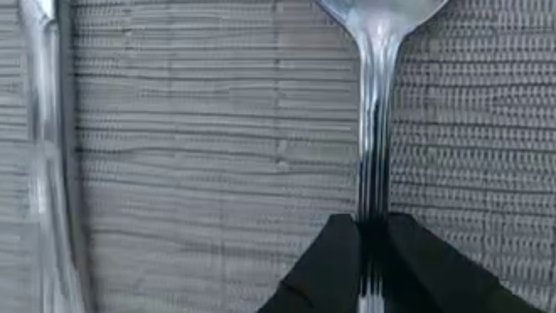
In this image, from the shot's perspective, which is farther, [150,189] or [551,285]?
[150,189]

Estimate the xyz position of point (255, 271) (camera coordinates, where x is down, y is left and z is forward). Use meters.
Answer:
(0.025, 0.005, 0.121)

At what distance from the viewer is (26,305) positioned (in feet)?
0.474

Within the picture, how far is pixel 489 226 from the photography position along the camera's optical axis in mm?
103

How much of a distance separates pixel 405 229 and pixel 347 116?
0.088ft

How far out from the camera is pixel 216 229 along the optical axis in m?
0.123

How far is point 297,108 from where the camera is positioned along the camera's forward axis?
113mm

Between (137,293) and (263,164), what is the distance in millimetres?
46

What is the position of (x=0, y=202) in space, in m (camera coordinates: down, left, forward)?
(0.012, 0.069, 0.142)

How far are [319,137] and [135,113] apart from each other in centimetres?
4.3

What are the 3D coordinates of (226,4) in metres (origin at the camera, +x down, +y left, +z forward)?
(-0.032, 0.010, 0.114)

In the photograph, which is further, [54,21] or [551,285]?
[54,21]

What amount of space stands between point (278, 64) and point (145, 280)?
6.0cm

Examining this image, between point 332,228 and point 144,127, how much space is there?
53 mm

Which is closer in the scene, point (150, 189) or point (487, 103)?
point (487, 103)

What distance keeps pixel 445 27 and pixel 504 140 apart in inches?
0.94

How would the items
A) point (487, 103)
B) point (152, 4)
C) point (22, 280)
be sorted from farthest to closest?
1. point (22, 280)
2. point (152, 4)
3. point (487, 103)

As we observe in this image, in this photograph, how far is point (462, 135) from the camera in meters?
0.102

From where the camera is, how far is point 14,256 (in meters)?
0.143

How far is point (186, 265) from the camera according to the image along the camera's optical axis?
127 mm

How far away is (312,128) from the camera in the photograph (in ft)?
0.368

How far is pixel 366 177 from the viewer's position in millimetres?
106

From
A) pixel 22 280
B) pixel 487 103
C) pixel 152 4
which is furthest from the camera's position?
pixel 22 280
